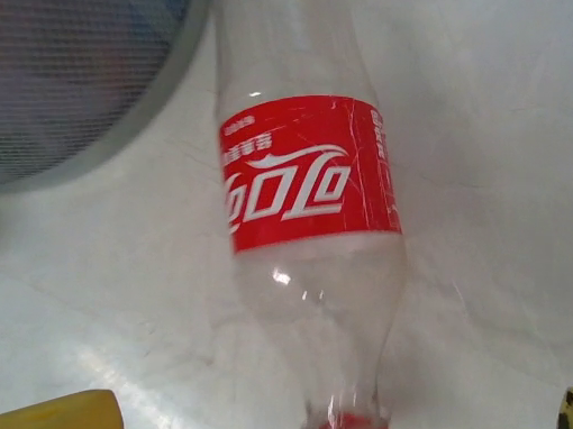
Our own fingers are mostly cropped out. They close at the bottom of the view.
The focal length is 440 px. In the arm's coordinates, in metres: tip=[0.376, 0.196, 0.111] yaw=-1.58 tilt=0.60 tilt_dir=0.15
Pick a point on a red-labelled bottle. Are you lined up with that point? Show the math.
Red-labelled bottle: at (312, 217)
Spot straight below the gripper: (363, 358)
Gap right in the image ≈ -0.011 m
Gap up in the image ≈ 0.050 m
Image right, in the arm's axes = (cos(yaw), sin(yaw)) = (cos(-1.58), sin(-1.58)) = (-0.009, -1.000)
Image up, in the arm's axes = (-sin(yaw), cos(yaw)) = (1.000, -0.009)
Move = gap right × image right + gap up × image up = -0.011 × (-0.009, -1.000) + 0.050 × (1.000, -0.009) = (0.050, 0.011) m
Goal = tip + move = (0.376, 0.196) + (0.050, 0.011) = (0.426, 0.207) m
Length of the move = √(0.050² + 0.011²) = 0.051 m
Lined up (within 0.02 m)? 0.051 ≥ 0.02, so no
